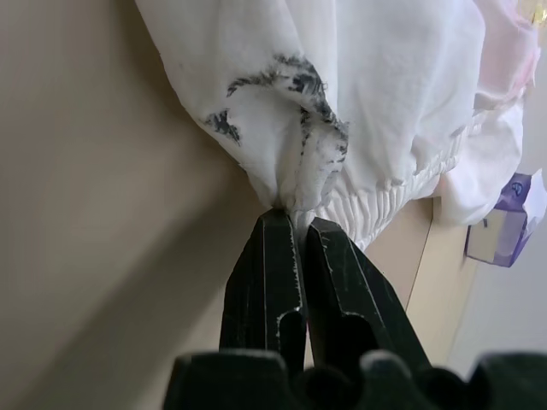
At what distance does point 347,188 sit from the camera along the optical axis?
4.07 inches

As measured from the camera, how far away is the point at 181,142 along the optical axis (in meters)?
0.084

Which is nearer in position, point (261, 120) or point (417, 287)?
point (261, 120)

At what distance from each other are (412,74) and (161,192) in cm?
7.5

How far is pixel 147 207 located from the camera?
8.2 cm

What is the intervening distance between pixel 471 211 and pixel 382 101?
8.40 inches

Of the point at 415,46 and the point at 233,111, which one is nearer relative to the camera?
the point at 233,111

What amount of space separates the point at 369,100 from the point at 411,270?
224 mm

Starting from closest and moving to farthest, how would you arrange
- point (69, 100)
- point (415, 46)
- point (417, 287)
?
point (69, 100), point (415, 46), point (417, 287)

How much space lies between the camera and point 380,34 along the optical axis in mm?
90

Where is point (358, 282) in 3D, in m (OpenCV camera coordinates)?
(0.018, 0.016, 0.066)

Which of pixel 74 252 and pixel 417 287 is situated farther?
pixel 417 287

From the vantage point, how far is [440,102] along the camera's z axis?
0.364ft

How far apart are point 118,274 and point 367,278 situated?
0.057 metres

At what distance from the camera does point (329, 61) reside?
0.241 ft

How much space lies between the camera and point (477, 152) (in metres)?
0.245

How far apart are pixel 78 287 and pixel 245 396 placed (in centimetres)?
4.9

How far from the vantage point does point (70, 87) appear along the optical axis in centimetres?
6.5

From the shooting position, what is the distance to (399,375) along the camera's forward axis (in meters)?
0.052

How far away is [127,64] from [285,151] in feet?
0.125

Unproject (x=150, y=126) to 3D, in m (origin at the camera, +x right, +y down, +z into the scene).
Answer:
(-0.027, -0.017, 0.077)

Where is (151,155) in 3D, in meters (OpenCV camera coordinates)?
(-0.027, -0.011, 0.079)

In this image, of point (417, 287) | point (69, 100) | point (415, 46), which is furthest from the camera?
point (417, 287)
